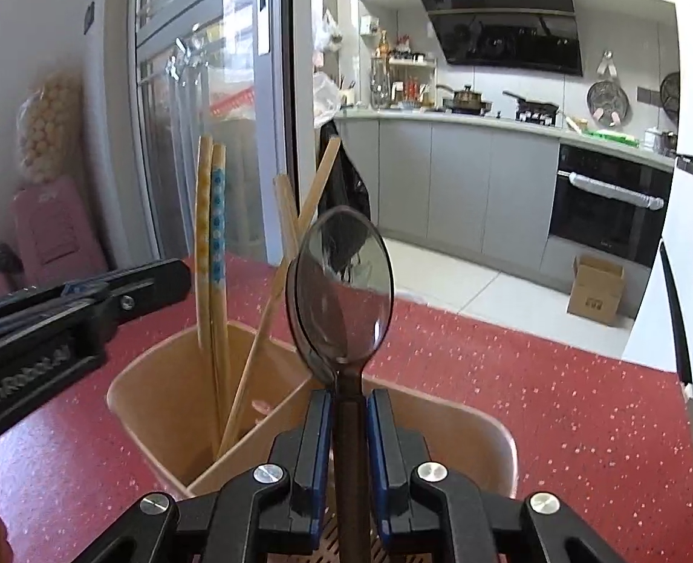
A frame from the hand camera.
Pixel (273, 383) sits sixteen centimetres from the camera.
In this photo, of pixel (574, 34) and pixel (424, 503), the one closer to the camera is pixel (424, 503).
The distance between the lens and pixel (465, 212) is one hundred eighty-six centimetres.
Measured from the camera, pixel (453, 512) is six centimetres away.
